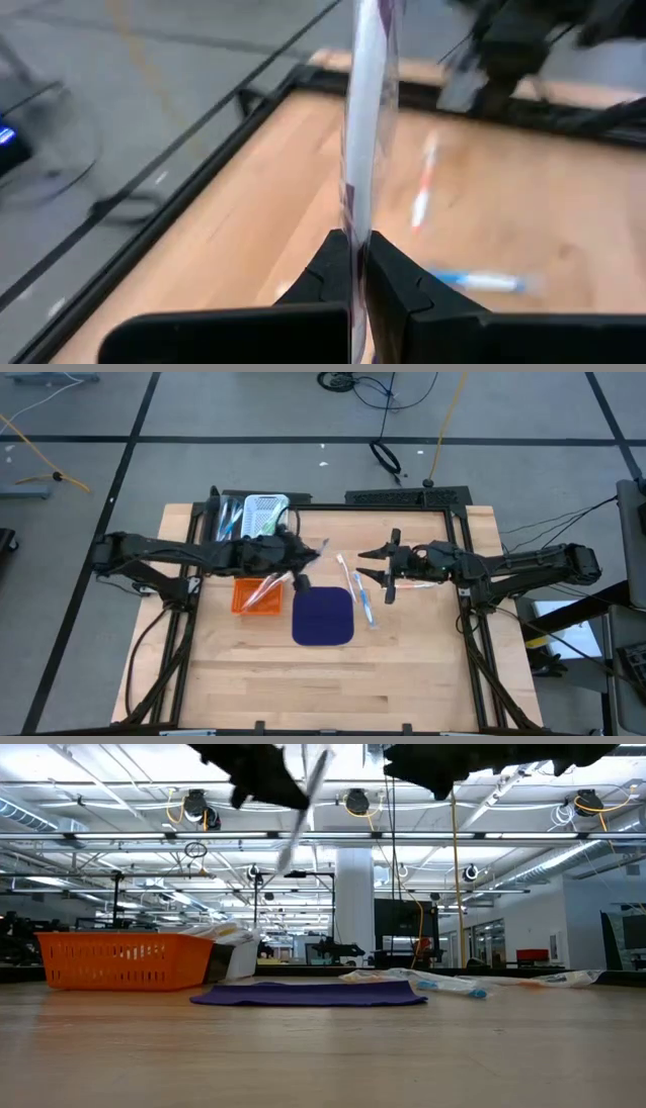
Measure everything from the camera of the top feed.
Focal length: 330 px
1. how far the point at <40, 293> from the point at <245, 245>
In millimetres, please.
It's about 1397 mm.
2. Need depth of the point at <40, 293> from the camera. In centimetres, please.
Maybe 127.6 cm.
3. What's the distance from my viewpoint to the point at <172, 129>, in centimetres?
Maybe 206.6 cm.
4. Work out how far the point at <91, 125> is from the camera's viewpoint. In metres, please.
It's roughly 2.134 m from the lens.
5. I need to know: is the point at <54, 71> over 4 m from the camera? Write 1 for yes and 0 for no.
0
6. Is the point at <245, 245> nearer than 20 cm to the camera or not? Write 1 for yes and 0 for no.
0
